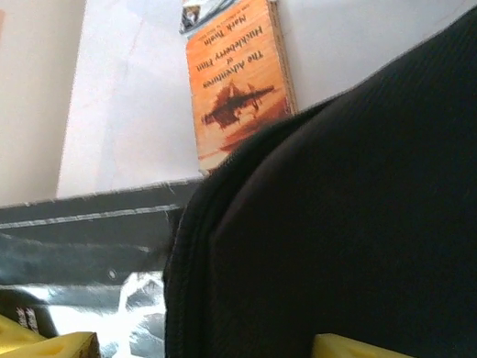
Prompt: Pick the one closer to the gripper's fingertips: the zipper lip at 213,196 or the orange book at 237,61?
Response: zipper lip

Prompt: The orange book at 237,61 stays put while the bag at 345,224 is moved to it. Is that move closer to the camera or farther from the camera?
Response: farther

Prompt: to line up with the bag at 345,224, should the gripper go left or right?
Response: right

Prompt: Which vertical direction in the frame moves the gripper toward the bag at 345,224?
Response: up

